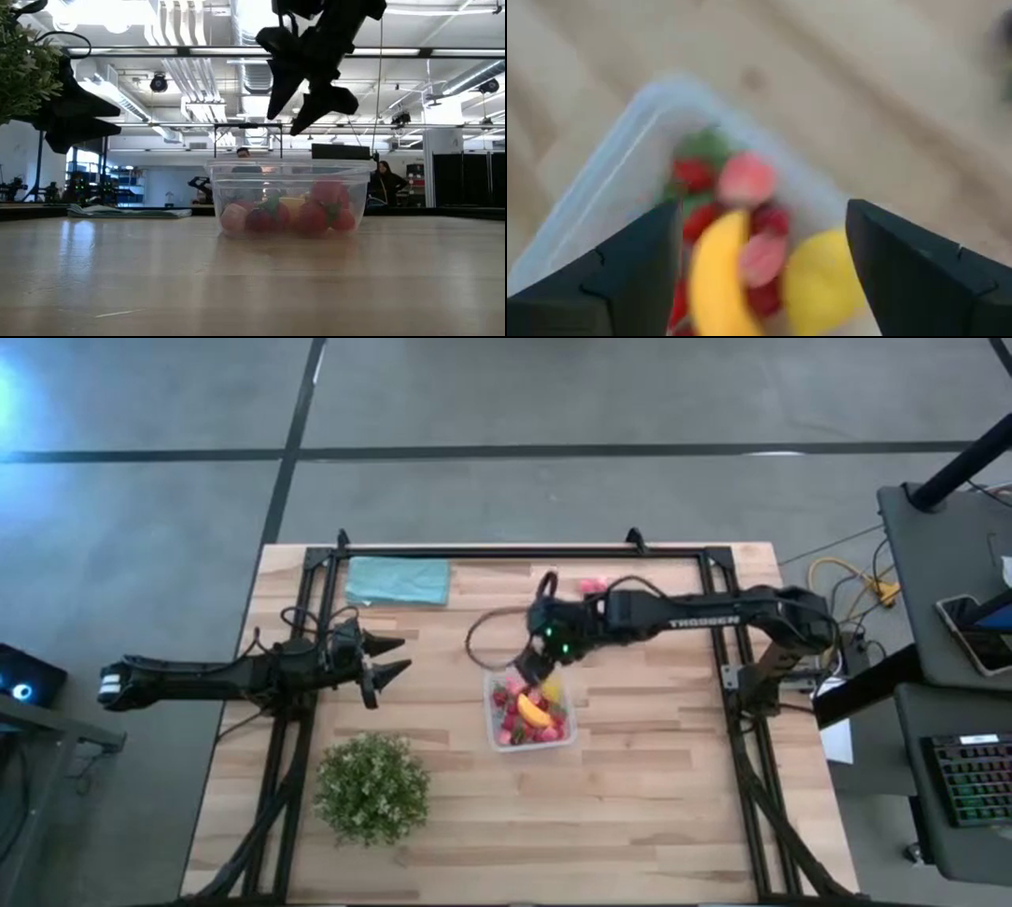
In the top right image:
tool-frame move to the banana at (717, 289): Left by 22 millimeters / down by 95 millimeters / forward by 83 millimeters.
lateral correction for the lemon at (819, 283): Right by 35 millimeters.
end effector advance needed to reach the lemon at (819, 283): 80 millimeters.
